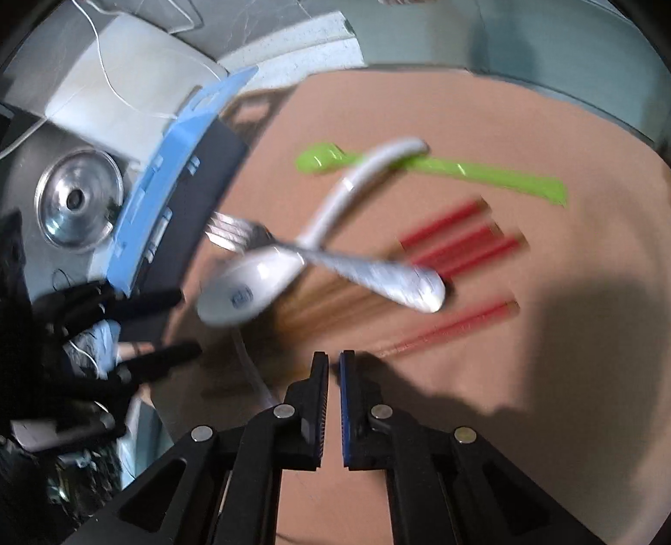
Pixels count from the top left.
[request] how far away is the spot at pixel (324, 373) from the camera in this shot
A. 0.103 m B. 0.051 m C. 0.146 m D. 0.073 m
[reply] A. 0.103 m
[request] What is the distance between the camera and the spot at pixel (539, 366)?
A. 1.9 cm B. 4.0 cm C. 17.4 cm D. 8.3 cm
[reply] D. 8.3 cm
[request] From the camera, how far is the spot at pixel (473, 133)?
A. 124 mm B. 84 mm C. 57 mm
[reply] A. 124 mm
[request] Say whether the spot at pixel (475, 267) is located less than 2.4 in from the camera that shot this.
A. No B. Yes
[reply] A. No
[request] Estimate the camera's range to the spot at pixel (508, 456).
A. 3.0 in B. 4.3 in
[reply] A. 3.0 in
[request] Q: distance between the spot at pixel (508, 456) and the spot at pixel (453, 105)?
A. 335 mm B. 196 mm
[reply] B. 196 mm
